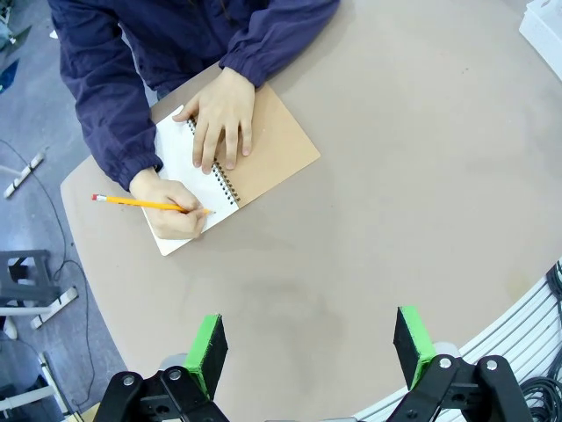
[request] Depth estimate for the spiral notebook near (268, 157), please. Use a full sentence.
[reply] In this image, the depth of the spiral notebook near (268, 157) is roughly 46.0cm.
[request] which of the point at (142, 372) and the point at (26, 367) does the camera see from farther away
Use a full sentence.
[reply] Of the point at (142, 372) and the point at (26, 367), the camera is farther from the point at (26, 367).
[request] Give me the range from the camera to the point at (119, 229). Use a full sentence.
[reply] In camera coordinates, the point at (119, 229) has a depth of 48.7cm.
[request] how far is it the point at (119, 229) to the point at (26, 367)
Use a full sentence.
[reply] The Euclidean distance from the point at (119, 229) to the point at (26, 367) measures 202.6cm.
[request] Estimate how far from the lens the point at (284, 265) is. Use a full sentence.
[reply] The point at (284, 265) appears at a camera distance of 43.3cm.
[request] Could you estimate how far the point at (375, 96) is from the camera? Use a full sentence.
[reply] Relative to the camera, the point at (375, 96) sits at a depth of 44.8cm.
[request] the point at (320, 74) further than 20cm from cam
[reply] yes
